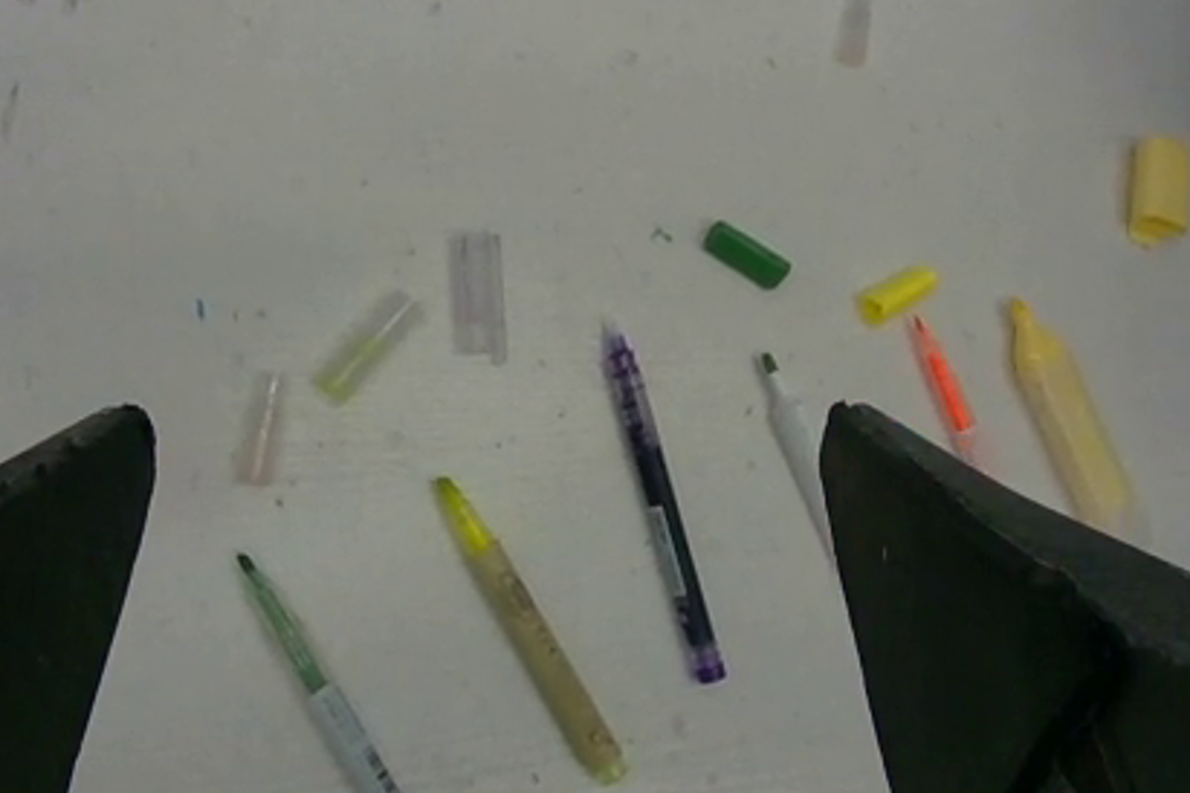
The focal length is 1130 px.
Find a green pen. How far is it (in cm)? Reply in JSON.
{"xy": [337, 722], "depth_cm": 32.6}
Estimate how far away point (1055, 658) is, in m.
0.084
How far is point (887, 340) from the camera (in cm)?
42.2
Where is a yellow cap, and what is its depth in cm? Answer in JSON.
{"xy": [890, 296], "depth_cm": 42.1}
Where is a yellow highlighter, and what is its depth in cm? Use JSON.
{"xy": [557, 681], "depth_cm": 34.4}
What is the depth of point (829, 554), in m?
0.391
